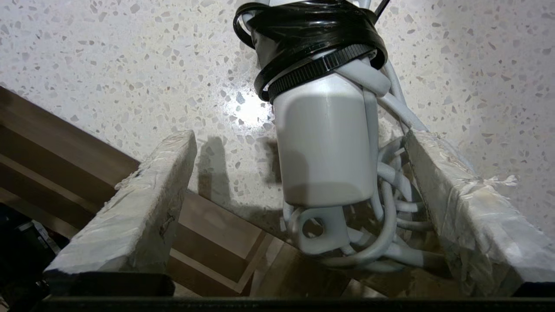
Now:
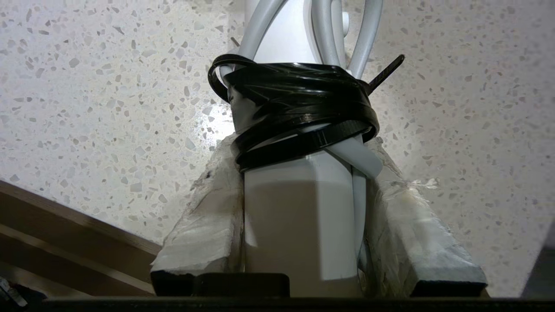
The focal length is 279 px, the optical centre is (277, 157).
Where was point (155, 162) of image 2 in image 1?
[205, 114]
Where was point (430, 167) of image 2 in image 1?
[489, 145]
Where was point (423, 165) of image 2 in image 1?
[481, 143]
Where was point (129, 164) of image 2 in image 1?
[180, 114]
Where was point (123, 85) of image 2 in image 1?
[180, 34]
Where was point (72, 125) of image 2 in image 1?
[129, 70]
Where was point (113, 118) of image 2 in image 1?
[168, 67]
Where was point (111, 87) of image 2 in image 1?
[168, 36]
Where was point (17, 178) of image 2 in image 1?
[77, 119]
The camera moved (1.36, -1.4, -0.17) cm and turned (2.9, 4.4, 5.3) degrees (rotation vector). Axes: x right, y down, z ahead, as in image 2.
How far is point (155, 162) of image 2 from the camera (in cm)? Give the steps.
Same point in image 1: (205, 114)
Lens distortion: small
Corrected for the turn = (205, 114) rotated by (-2.9, -4.4, -5.3) degrees = (179, 135)
Parallax in y = 135 - 162 = -27 px
Pixels from centre = 135 - 157 = -22 px
Depth = (focal length · move down - pixels from centre · move ahead) / parallax = (279 · (-1.4) - (-22) · (-0.17)) / (-27) = (-390.6 - 3.74) / (-27) = -394.34 / (-27) = 14.6 cm
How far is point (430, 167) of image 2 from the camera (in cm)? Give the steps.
Same point in image 1: (489, 145)
Lens distortion: small
Corrected for the turn = (489, 145) rotated by (-2.9, -4.4, -5.3) degrees = (455, 142)
Parallax in x = 455 - 430 = 25 px
Pixels from centre = 455 - 277 = 178 px
Depth = (focal length · move right - pixels from centre · move ahead) / parallax = (279 · 1.36 - 178 · (-0.17)) / 25 = (379.44 - (-30.26)) / 25 = 409.7 / 25 = 16.4 cm
